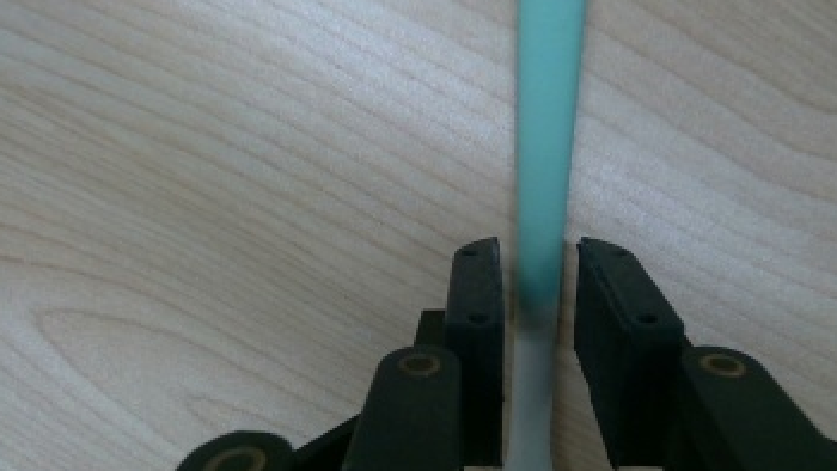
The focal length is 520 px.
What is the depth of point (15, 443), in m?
0.119
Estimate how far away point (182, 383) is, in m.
0.118
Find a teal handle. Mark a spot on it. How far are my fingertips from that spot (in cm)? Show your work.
Where the fingertips would meet: pixel (535, 278), depth ≈ 11.2 cm
Teal handle: pixel (539, 216), depth ≈ 9.8 cm
Ahead = object depth - fingertip depth = 9.8 - 11.2 = -1.4 cm
Right of the fingertips ≈ 0.0 cm
Down from the fingertips ≈ -1.3 cm
Straight-line distance = √(ahead² + right² + down²) = √((-1.4)² + 0.0² + (-1.3)²) = 1.9 cm
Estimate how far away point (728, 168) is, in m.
0.116
